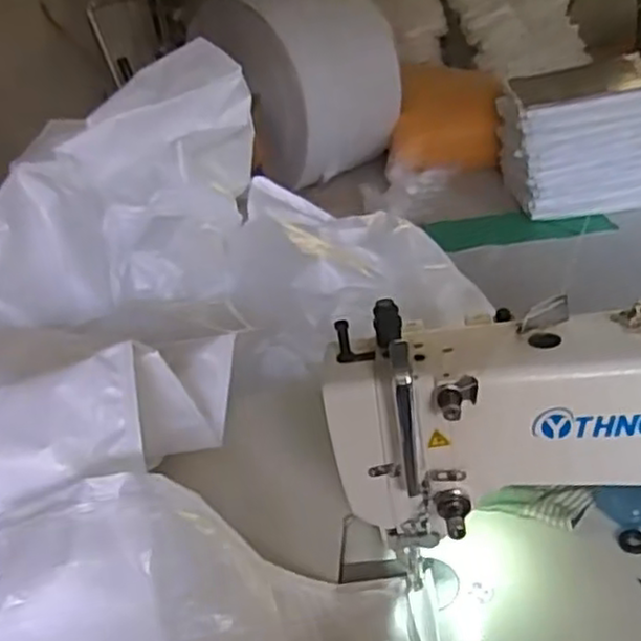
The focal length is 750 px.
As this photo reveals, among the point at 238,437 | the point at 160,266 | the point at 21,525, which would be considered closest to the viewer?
the point at 21,525

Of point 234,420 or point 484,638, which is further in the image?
point 234,420

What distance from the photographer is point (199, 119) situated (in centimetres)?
144.4

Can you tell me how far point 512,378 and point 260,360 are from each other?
0.65m

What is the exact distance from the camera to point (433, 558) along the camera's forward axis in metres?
0.63

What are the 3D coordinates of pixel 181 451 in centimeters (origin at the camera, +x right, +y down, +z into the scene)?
(-14.4, 13.8, 78.9)

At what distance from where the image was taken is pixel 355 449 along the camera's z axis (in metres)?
0.51

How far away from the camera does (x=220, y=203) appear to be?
148.1 centimetres

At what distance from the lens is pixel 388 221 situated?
1.60 metres

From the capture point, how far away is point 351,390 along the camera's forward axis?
0.50 metres

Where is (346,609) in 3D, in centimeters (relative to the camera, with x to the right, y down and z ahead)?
(2.1, 23.7, 59.7)

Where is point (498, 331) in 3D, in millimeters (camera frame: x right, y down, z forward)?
(126, 8, 527)

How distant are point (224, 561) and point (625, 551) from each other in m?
0.34

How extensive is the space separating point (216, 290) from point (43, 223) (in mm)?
303

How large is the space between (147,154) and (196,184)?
105 mm

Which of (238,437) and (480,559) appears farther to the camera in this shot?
(238,437)

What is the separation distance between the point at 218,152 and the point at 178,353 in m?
0.76

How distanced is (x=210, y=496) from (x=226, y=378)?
0.452ft

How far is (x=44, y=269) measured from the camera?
130.0 centimetres

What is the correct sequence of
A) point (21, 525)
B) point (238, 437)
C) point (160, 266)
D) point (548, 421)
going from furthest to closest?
point (160, 266)
point (238, 437)
point (21, 525)
point (548, 421)

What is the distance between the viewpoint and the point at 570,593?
22.62 inches

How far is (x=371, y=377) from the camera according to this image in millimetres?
495

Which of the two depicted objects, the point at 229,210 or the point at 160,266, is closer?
the point at 160,266
